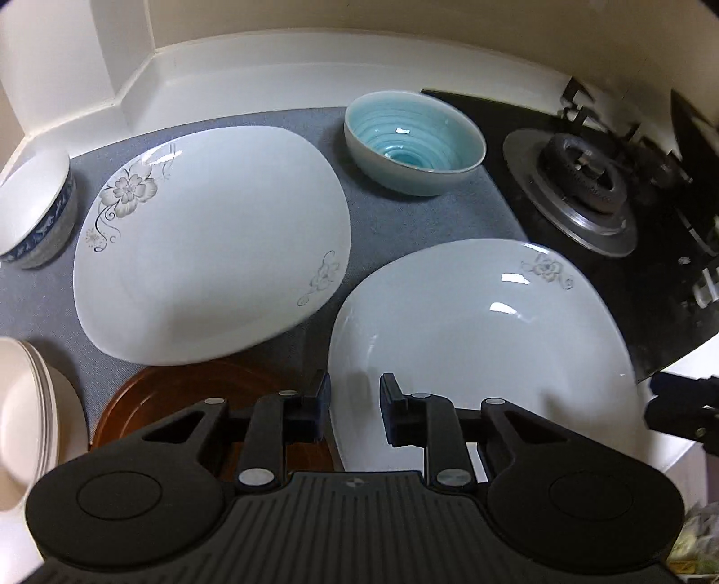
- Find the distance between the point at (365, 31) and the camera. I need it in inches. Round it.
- 14 inches from the camera.
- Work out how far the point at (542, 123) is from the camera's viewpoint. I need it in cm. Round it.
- Estimated at 39 centimeters.
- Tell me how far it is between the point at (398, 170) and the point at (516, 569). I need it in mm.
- About 231 millimeters, straight-line.
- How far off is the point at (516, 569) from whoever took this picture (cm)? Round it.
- Depth: 4 centimeters.
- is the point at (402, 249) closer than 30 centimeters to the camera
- yes
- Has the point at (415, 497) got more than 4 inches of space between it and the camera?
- no
